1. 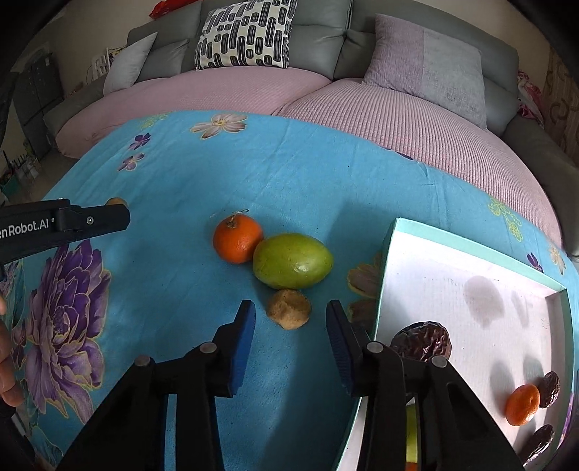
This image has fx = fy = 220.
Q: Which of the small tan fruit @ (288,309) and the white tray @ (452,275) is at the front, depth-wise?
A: The small tan fruit
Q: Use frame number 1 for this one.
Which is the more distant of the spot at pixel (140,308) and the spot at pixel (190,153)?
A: The spot at pixel (190,153)
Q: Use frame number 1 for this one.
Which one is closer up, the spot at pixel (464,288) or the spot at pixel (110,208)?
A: The spot at pixel (110,208)
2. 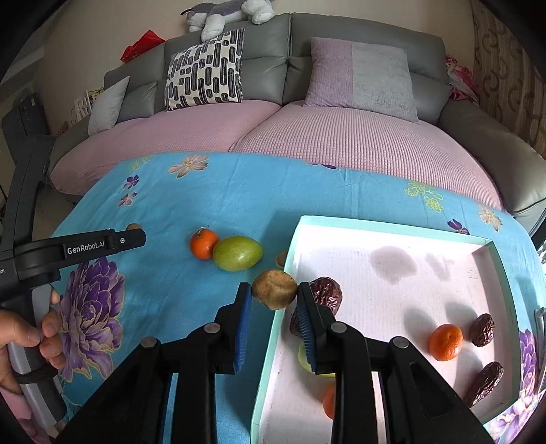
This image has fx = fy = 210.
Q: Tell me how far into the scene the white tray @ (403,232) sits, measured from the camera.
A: 210 millimeters
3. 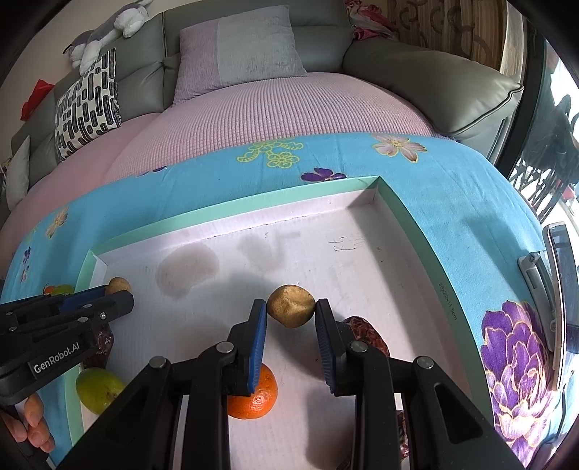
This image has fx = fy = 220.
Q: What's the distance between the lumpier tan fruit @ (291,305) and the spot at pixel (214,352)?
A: 51 millimeters
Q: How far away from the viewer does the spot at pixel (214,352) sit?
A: 74 millimeters
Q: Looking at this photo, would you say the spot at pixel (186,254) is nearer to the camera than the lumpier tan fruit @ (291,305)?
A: Nope
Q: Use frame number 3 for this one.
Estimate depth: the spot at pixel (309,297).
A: 120 millimeters
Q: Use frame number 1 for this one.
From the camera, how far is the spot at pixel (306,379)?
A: 114 millimeters
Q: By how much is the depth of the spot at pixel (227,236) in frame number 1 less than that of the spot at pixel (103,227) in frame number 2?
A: 139 millimeters
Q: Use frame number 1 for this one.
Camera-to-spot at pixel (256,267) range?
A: 134 millimeters
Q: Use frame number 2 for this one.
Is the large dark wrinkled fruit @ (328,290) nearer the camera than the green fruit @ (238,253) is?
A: Yep
